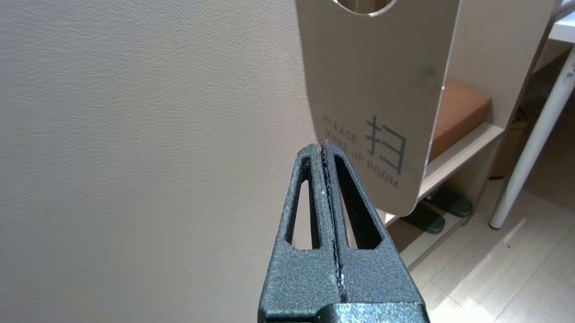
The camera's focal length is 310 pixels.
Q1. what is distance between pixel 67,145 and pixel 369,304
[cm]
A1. Close to 15.7 cm.

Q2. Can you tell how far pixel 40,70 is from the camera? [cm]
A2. Pixel 40,70 sits about 13.4 cm away.

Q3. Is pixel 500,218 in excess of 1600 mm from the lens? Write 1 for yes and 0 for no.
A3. 0

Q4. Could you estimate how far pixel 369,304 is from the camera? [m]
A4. Pixel 369,304 sits about 0.069 m away.

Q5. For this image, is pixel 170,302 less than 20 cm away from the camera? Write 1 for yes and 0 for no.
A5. 0

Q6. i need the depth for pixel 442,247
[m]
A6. 1.052 m, roughly.

